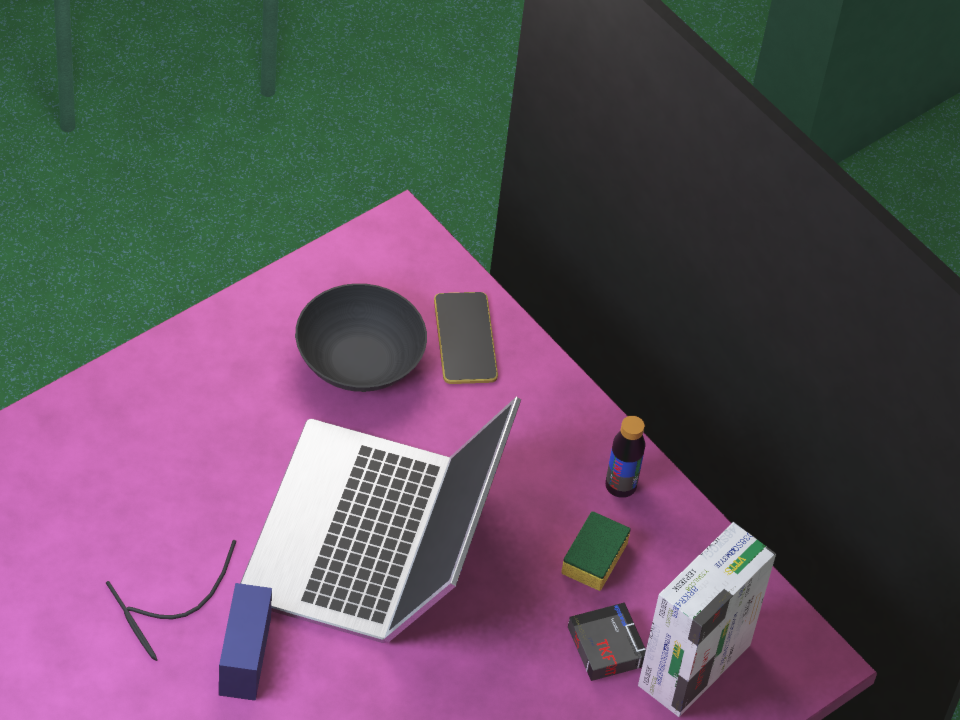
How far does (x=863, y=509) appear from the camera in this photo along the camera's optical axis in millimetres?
4097

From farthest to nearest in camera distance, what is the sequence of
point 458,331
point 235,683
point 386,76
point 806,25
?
1. point 386,76
2. point 806,25
3. point 458,331
4. point 235,683

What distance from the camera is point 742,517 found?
438.4cm

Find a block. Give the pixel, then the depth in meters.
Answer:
(245, 641), 3.741 meters

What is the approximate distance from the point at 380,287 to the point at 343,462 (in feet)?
0.902

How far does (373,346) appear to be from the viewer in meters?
4.129

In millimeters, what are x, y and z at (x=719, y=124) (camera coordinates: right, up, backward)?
(316, 311, -3934)

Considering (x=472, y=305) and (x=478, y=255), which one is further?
(x=478, y=255)

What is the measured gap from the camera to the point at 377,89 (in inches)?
220.19

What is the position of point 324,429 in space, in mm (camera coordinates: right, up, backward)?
(-210, -94, -4026)

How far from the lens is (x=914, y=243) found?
3.721 meters

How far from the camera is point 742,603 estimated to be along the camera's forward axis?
372.5 centimetres

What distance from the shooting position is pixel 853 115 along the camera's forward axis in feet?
17.940

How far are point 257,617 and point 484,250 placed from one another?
5.634ft

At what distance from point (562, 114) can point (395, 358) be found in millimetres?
443

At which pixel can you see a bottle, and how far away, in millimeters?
(626,458), 3940 millimeters

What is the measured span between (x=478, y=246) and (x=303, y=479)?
1.470 meters

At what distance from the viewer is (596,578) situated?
389.6 centimetres

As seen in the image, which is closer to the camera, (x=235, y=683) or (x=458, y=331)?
(x=235, y=683)
